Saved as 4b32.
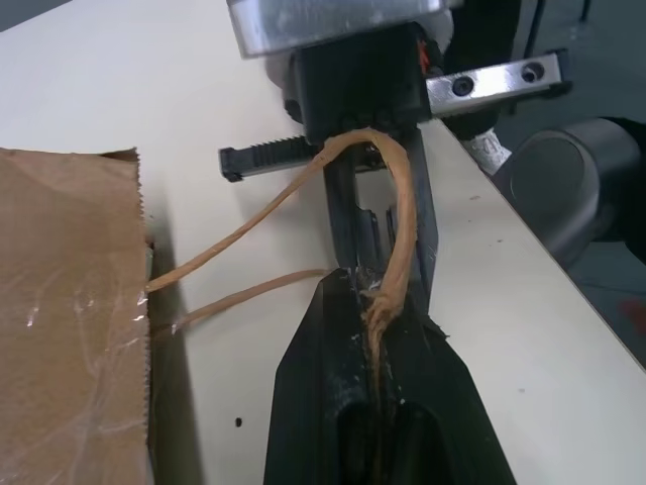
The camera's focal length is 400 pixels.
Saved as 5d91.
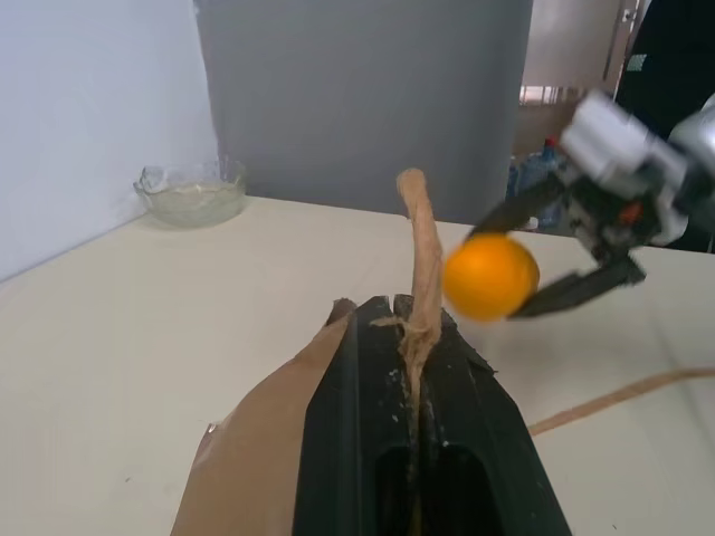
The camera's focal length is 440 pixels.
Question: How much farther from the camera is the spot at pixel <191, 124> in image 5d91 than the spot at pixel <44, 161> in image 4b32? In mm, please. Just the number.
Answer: 595

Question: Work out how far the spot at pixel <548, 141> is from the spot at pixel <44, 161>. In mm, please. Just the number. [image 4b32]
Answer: 336

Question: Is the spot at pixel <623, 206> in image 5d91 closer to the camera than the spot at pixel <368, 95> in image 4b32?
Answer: Nope.

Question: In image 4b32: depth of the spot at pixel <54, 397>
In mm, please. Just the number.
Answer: 116

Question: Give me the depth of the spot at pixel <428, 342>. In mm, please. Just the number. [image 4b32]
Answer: 66

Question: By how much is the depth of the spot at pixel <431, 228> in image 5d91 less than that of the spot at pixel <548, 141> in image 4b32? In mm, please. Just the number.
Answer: 235

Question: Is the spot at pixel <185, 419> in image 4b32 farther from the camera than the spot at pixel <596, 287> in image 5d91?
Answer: Nope.

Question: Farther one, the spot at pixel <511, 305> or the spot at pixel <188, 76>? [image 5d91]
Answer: spot at pixel <188, 76>

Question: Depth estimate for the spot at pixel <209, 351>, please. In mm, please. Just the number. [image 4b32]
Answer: 157

